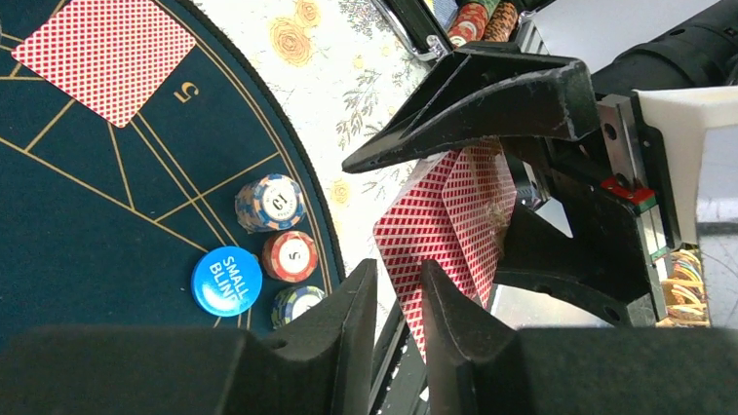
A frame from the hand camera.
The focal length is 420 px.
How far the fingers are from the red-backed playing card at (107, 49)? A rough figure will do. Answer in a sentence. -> The gap between the jaw tips and the red-backed playing card at (107, 49) is about 10 inches.
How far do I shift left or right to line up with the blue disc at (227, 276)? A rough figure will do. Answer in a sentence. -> To line the gripper up with the blue disc at (227, 276), it needs to move 5 inches left.
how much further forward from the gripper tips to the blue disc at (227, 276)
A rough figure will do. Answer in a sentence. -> To be level with the blue disc at (227, 276), the gripper must still advance 3 inches.
